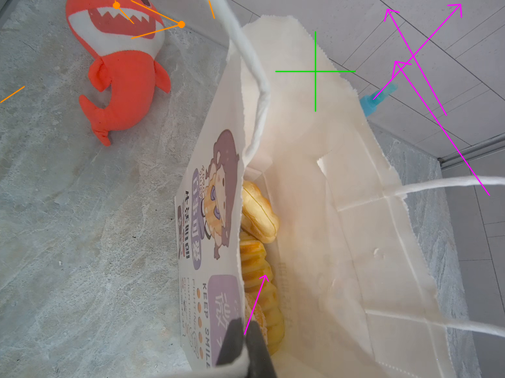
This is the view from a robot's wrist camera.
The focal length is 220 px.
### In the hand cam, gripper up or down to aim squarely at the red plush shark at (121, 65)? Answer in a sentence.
To point right at the red plush shark at (121, 65), the image-frame shift for the gripper is up.

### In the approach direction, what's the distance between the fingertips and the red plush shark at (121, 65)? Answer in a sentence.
The approach-axis offset between the TCP and the red plush shark at (121, 65) is 29.0 cm.

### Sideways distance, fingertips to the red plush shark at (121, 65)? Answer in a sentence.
The left/right displacement of the red plush shark at (121, 65) relative to the tool tip is 16.2 cm to the left.

